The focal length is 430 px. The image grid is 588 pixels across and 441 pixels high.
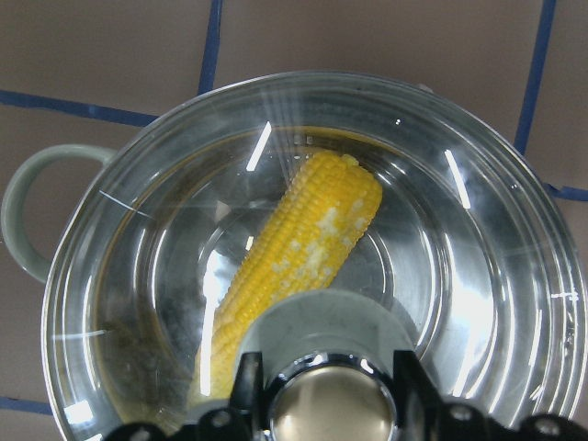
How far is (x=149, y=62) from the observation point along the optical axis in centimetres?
31.1

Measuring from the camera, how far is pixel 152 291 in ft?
0.885

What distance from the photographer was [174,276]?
11.01 inches

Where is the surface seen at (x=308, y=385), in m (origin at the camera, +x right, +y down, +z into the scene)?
(0.004, 0.053, 0.137)

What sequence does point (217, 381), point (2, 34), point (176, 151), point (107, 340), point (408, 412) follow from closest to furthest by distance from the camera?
point (408, 412) < point (176, 151) < point (107, 340) < point (217, 381) < point (2, 34)

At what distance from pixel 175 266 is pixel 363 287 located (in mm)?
129

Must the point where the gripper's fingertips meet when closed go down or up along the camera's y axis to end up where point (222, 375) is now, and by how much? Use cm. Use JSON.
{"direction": "down", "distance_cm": 3.2}

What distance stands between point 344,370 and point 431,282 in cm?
16.6

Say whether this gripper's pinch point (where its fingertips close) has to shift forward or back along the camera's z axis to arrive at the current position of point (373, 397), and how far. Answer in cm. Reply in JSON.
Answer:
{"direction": "back", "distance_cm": 2.4}

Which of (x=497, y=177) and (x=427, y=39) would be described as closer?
(x=497, y=177)

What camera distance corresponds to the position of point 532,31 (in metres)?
0.318

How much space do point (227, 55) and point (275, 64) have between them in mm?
35

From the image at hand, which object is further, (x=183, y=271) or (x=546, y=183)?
(x=546, y=183)

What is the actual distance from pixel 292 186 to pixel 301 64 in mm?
116

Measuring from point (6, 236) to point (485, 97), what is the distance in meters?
0.321

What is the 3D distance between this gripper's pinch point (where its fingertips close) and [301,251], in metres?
0.085

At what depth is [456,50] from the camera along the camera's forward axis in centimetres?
31.8

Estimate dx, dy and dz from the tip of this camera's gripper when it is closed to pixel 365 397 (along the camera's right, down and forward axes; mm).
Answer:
(10, -1, -24)

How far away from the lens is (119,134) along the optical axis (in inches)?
12.48

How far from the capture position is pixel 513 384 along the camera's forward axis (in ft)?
0.715

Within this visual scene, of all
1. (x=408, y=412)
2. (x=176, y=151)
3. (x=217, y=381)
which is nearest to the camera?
(x=408, y=412)

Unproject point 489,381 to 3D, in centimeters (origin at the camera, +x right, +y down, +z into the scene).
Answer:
(10.3, 8.6, 22.8)

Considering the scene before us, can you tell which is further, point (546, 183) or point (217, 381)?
point (546, 183)

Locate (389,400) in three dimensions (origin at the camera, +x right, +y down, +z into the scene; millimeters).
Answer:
(30, 57, 136)

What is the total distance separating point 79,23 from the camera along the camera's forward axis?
30.5cm

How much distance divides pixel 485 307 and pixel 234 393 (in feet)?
0.539

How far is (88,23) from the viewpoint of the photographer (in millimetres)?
305
